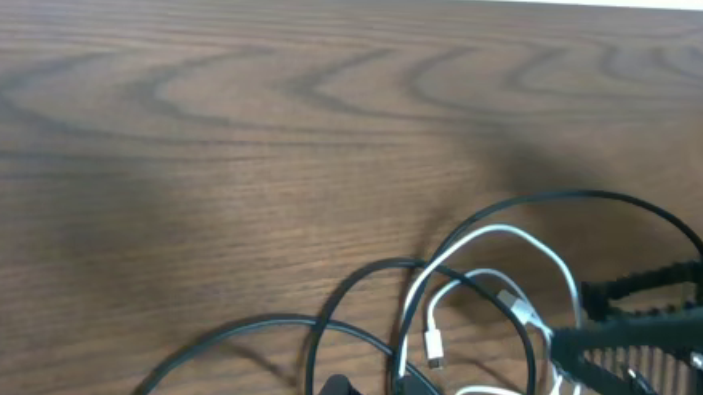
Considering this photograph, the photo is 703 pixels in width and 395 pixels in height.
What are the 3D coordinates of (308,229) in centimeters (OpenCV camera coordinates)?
(-2.7, 2.1, 33.6)

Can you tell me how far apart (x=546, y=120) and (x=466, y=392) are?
0.262 meters

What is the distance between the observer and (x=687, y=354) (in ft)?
0.642

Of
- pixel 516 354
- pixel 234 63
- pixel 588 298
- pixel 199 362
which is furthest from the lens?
pixel 234 63

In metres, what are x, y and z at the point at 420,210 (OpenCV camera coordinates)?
(0.049, 0.009, 0.370)

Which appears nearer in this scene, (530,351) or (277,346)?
(277,346)

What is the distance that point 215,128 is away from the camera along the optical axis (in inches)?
13.91

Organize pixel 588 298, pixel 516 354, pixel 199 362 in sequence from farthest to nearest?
pixel 516 354 > pixel 588 298 > pixel 199 362

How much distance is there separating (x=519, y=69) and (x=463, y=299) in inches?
9.80

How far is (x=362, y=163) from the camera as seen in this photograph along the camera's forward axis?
1.231 feet

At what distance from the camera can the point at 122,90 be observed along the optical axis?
1.141 feet

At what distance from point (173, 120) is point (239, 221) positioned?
0.083 metres

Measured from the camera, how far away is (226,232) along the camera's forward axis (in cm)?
31.9

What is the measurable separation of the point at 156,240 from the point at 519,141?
0.295m

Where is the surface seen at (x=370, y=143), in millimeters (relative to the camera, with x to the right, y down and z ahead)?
(15, -40, 387)

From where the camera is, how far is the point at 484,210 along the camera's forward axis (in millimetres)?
384

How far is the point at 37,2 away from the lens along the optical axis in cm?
36.4

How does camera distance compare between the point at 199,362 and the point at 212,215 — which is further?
the point at 212,215

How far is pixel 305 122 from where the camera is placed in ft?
1.244

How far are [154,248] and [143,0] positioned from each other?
0.651 feet

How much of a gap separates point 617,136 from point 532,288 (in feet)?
0.679

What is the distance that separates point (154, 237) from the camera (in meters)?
0.304

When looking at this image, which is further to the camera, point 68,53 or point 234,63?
point 234,63
